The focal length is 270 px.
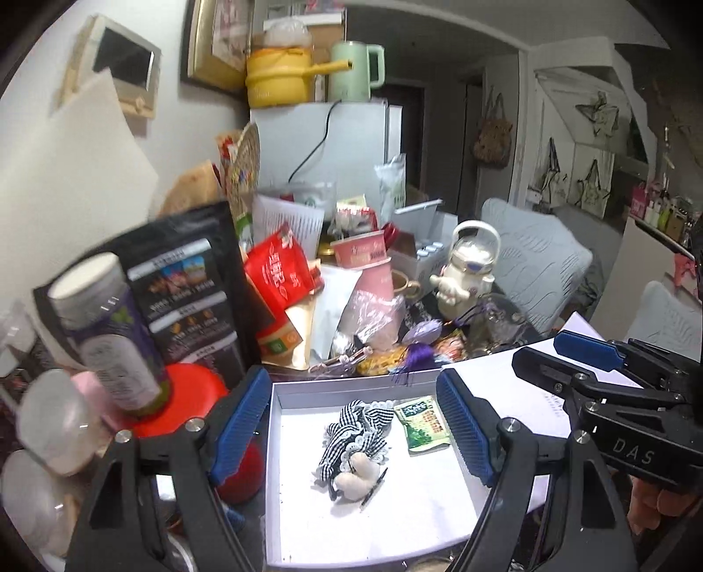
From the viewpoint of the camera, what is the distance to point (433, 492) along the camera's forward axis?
0.782ft

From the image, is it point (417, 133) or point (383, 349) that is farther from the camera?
point (417, 133)

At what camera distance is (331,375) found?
13.12 inches

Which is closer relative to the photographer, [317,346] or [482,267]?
[317,346]

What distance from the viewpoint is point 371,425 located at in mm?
271

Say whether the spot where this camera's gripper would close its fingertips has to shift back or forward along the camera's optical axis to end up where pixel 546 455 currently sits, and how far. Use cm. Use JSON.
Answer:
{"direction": "back", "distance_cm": 7.4}

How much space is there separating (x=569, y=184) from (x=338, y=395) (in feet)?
7.848

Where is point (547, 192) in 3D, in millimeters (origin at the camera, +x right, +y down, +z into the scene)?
(1428, -758, 1459)

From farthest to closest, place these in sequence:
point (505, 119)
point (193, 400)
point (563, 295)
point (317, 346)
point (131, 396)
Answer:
point (505, 119) → point (563, 295) → point (317, 346) → point (193, 400) → point (131, 396)

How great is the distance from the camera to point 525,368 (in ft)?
0.412

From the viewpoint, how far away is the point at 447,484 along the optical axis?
245 mm

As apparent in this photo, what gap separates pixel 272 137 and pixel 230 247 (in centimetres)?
70.3

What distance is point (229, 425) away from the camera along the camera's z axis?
2.98 inches

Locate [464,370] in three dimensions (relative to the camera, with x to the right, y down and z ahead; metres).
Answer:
(0.152, 0.097, 0.325)

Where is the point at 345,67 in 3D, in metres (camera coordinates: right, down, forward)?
(-0.014, -0.656, 0.564)

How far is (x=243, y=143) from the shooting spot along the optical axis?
429 mm

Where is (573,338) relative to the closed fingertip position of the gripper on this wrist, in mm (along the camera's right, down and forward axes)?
(157, -6, 10)

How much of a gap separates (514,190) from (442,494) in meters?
1.969

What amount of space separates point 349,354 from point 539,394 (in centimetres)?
26.2

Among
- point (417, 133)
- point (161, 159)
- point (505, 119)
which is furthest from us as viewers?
point (417, 133)

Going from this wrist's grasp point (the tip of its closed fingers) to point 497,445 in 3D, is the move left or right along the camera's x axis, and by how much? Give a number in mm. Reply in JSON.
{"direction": "right", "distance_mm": 46}

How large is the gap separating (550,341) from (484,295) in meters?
0.146

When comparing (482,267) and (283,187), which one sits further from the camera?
(283,187)

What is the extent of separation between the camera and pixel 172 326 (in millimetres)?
220

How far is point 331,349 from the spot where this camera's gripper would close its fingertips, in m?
0.225

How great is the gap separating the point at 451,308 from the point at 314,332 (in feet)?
0.860

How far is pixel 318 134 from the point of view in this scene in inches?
29.91
